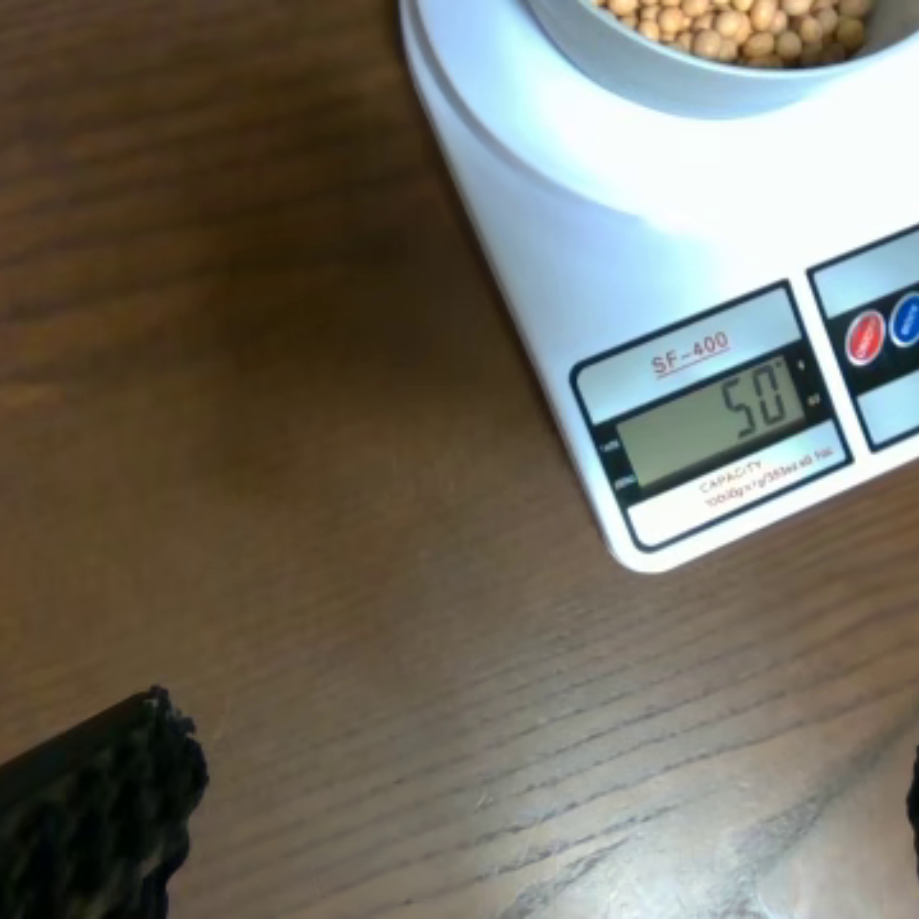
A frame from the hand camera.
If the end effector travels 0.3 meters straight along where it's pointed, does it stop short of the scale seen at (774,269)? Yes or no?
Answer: No
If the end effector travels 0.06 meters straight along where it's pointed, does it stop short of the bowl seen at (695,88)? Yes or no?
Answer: Yes
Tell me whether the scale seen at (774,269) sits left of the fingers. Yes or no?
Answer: No
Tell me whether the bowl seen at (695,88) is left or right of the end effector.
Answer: Right
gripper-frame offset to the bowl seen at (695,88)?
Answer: Right: 0.029 meters, up: 0.066 meters, forward: 0.119 meters
